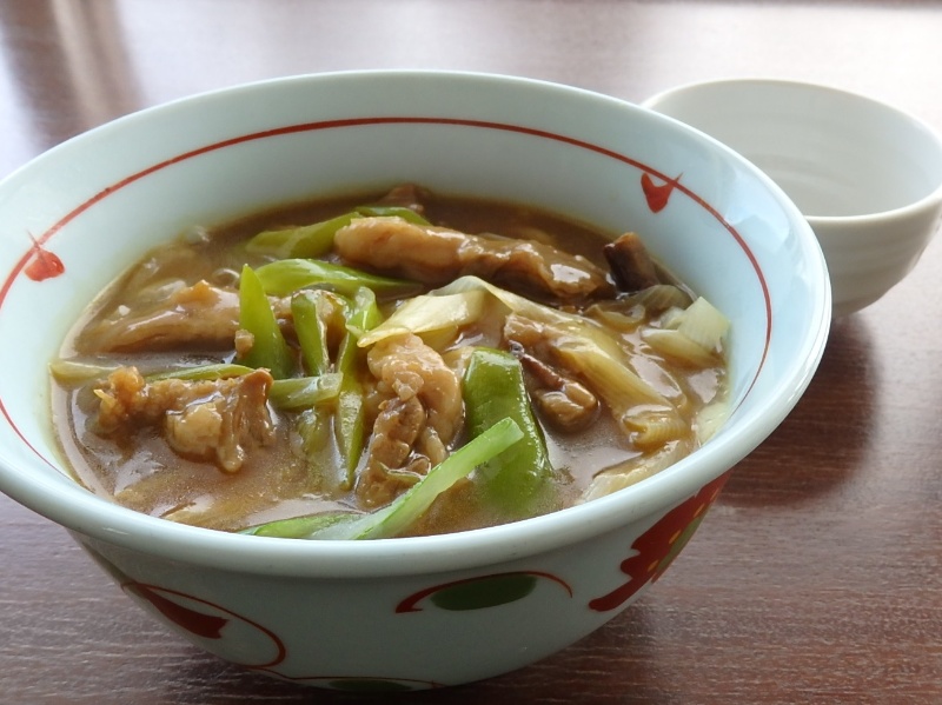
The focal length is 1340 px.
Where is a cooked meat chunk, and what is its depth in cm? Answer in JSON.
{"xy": [469, 258], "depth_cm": 32.6}
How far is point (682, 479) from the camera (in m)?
0.220
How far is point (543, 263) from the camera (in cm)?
32.5
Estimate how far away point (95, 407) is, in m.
0.287
